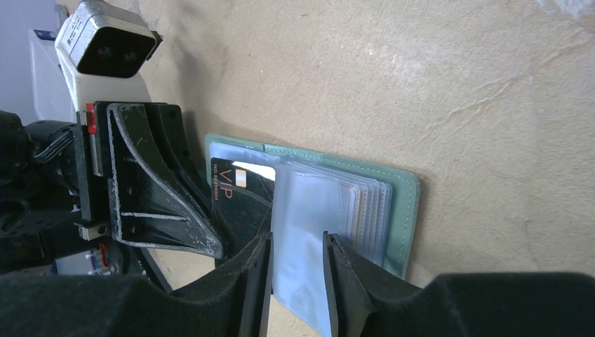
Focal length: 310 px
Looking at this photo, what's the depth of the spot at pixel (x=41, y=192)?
0.26 m
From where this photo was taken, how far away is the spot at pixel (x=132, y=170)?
0.22 m
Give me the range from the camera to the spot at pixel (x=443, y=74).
0.13 m
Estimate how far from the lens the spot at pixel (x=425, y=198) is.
0.14 m
